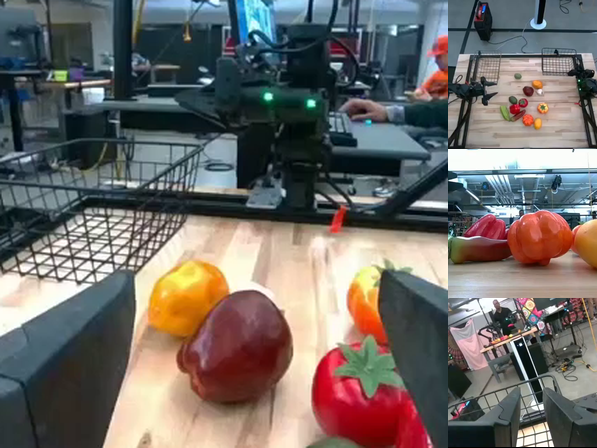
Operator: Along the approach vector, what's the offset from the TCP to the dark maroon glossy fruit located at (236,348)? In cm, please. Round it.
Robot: 17cm
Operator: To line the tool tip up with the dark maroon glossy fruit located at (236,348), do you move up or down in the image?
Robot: down
